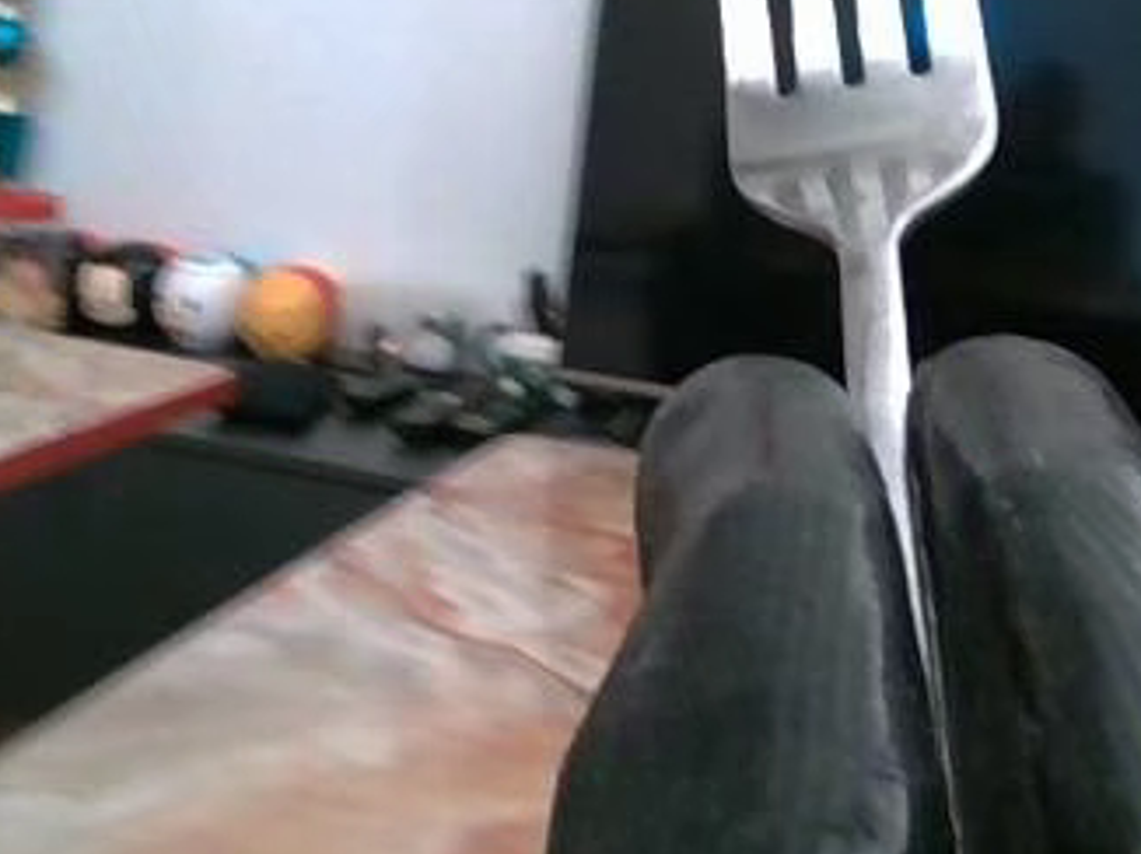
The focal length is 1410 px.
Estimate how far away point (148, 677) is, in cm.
47.7
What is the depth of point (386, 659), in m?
0.511
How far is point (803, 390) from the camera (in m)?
0.094
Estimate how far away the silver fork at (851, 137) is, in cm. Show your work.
Actual size ≈ 2.3 cm
Edges: (729, 147), (994, 127)
Size in the image = √((994 − 729)² + (147 − 127)²) = 266 px
Depth = focal length × actual size / size in the image = 1410 × 2.3 / 266 = 12.2 cm
